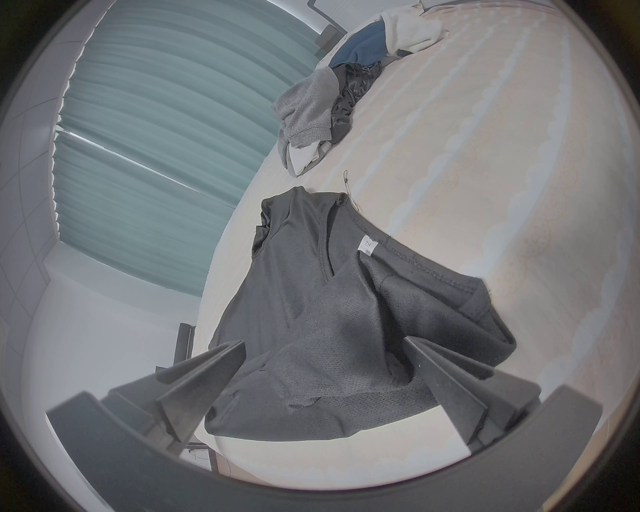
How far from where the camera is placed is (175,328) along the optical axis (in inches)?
71.79

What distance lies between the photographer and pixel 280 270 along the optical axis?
0.842ft

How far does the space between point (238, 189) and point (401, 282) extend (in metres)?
1.682

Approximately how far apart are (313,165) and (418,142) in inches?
8.65

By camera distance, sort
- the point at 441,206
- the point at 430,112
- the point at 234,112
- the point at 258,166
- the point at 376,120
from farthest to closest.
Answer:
the point at 258,166 → the point at 234,112 → the point at 376,120 → the point at 430,112 → the point at 441,206

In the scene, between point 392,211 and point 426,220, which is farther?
point 392,211

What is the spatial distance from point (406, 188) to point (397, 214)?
27 mm

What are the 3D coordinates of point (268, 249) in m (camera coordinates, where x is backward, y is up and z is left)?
(-0.331, 0.012, 0.101)

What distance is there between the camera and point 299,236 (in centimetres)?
25.2

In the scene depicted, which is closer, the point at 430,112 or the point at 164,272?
the point at 430,112

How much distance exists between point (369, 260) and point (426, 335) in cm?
6.9

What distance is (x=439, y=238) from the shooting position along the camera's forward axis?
0.109 metres

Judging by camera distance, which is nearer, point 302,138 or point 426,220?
point 426,220

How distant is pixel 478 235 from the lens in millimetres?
87

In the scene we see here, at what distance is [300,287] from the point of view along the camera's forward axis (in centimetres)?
20.7

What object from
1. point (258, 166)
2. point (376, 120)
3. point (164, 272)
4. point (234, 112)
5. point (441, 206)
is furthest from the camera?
point (164, 272)

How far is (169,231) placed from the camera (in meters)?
1.435

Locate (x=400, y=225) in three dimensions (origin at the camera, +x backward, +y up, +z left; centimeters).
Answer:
(-13.8, 2.6, -6.9)

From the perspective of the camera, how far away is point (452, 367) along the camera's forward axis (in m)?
0.051

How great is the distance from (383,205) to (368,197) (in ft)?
0.085

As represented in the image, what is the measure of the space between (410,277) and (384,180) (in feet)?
0.356

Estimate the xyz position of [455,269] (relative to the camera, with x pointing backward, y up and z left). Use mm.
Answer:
(-94, -8, -88)

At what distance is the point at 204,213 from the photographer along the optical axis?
145.2 cm
